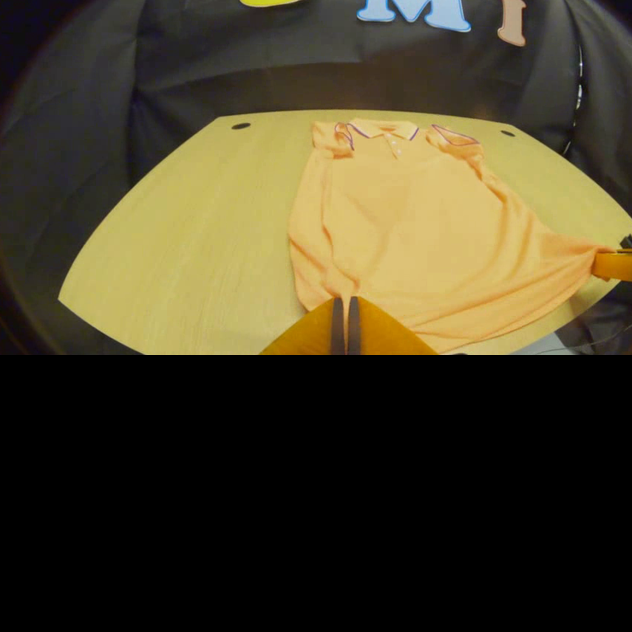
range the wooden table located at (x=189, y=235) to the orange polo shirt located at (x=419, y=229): 0.30 metres
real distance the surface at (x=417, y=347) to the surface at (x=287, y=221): 0.23 metres
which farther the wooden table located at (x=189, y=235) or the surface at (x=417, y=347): the wooden table located at (x=189, y=235)
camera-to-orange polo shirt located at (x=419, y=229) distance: 0.26 metres
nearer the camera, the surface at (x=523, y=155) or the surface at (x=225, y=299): the surface at (x=225, y=299)
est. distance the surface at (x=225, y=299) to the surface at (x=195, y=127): 0.88 metres
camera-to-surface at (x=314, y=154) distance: 0.44 metres
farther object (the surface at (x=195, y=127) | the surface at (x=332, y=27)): the surface at (x=195, y=127)
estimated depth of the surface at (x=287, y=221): 0.29 metres
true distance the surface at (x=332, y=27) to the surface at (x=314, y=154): 0.55 metres
